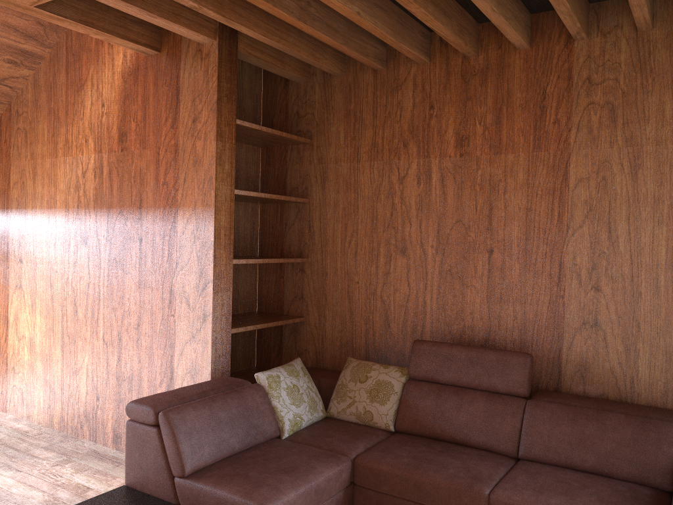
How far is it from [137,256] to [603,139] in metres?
2.56

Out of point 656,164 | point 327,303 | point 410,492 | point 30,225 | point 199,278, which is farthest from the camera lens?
point 30,225

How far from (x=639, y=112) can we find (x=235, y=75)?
202 centimetres

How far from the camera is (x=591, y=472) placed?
8.17 ft

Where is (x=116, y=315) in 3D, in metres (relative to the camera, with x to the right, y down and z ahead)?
(-1.36, 0.36, 3.45)

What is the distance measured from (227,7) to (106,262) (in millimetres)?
1684

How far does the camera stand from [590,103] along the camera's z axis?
2.84 meters

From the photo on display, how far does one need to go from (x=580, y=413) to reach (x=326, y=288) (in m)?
1.66

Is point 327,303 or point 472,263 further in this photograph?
point 327,303

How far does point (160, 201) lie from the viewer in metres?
3.25

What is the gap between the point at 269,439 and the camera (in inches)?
110

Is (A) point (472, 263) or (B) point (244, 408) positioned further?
(A) point (472, 263)

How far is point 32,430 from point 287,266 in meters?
1.95

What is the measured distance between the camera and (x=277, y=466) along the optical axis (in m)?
2.46

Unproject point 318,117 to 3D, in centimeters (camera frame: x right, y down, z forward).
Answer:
(-18, -88, 369)

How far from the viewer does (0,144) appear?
13.5 ft

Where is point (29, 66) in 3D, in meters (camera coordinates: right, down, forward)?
(-2.08, -1.25, 3.83)

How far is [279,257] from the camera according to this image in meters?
3.74

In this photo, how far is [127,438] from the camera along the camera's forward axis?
99.7 inches

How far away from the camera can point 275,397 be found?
2.92 metres

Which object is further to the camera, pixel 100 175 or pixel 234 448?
pixel 100 175

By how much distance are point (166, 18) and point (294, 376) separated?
1875 mm

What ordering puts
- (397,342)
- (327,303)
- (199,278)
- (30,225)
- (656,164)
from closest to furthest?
(656,164)
(199,278)
(397,342)
(327,303)
(30,225)
